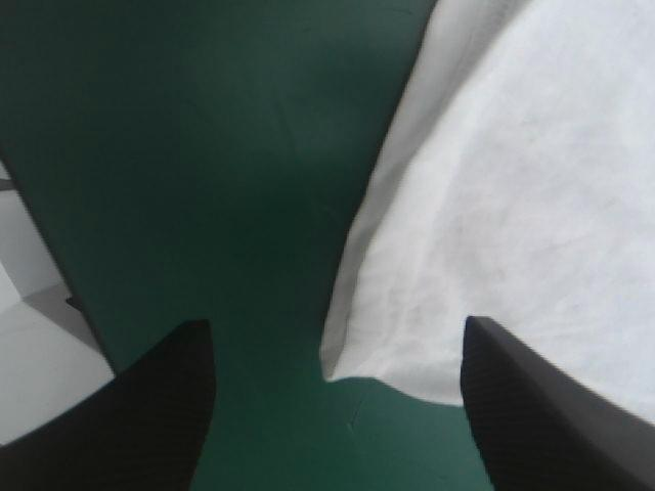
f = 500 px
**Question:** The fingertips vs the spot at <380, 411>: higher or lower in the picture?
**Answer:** In the picture, the fingertips appear higher than the spot at <380, 411>.

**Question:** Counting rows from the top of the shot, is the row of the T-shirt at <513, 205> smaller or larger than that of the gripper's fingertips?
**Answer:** The row number is smaller for the T-shirt at <513, 205>.

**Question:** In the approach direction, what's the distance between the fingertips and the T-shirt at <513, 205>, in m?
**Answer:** 0.031m.

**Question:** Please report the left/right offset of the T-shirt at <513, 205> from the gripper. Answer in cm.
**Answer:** For the T-shirt at <513, 205>: 5.1cm right.

